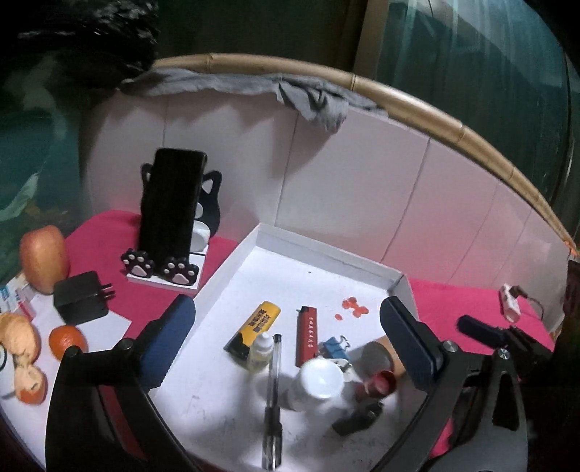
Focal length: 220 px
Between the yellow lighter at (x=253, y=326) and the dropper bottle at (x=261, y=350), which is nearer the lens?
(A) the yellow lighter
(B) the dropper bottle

B

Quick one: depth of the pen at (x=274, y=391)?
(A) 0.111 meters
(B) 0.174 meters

B

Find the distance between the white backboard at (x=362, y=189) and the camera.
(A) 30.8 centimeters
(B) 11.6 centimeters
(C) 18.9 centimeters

A

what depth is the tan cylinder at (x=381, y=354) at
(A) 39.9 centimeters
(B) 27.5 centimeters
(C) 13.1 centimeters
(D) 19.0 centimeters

D

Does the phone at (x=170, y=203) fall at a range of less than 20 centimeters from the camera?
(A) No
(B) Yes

A

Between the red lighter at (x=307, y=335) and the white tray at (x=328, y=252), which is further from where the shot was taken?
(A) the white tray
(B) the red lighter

A

